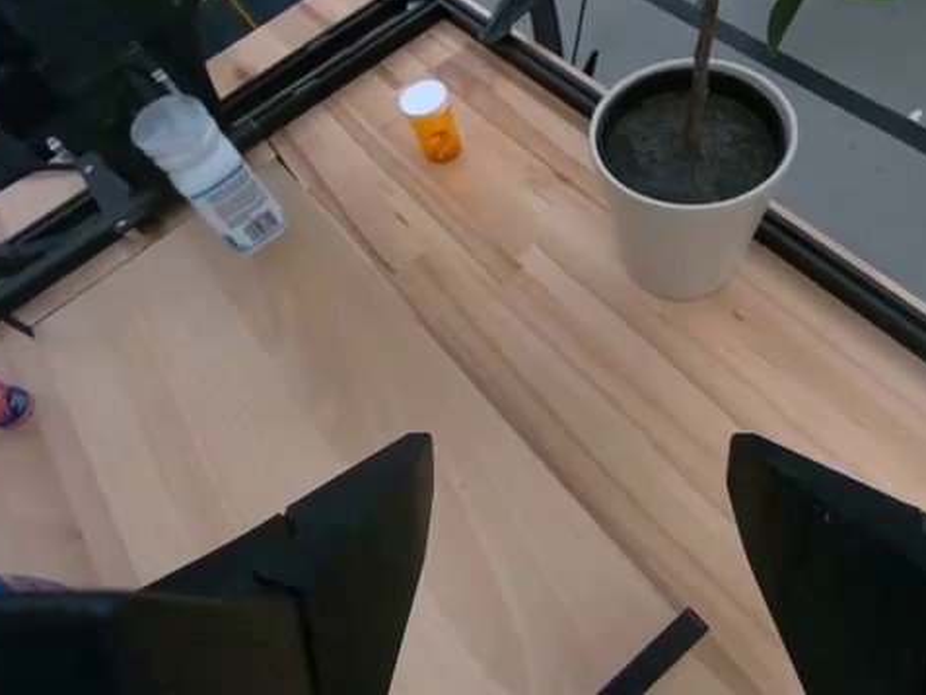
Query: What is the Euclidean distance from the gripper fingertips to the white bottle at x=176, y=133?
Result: approximately 12.3 inches
